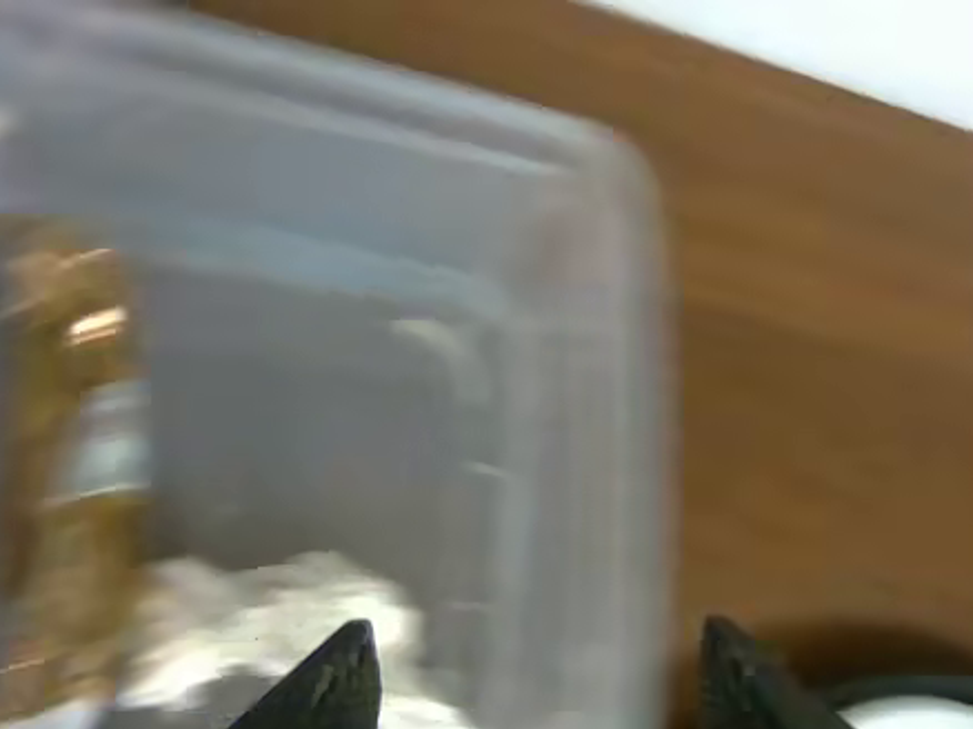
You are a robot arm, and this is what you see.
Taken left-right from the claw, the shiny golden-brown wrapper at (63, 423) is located 14 cm to the left.
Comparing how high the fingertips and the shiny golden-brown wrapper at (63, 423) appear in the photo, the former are lower.
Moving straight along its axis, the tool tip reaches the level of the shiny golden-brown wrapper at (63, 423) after 11 cm.
